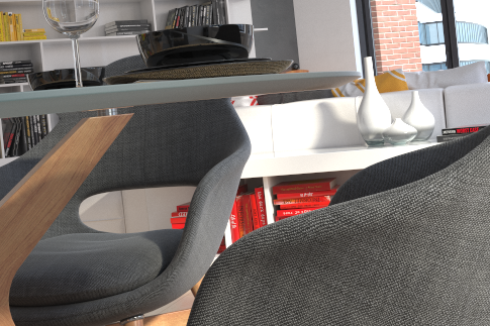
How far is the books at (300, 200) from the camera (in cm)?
404.4
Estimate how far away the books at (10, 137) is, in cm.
752.9
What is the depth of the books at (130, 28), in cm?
812.7
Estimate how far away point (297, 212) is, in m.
4.026
